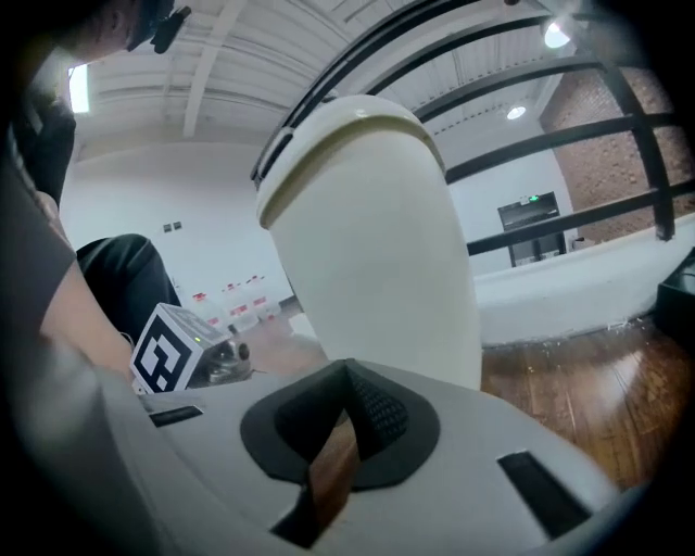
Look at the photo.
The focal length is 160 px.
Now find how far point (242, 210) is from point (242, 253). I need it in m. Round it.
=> Around 0.7m.
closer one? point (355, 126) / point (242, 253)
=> Point (355, 126).
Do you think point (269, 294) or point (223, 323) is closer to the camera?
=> Point (223, 323).
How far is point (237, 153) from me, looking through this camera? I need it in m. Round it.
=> Around 2.1m.
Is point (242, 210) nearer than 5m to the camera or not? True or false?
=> True.
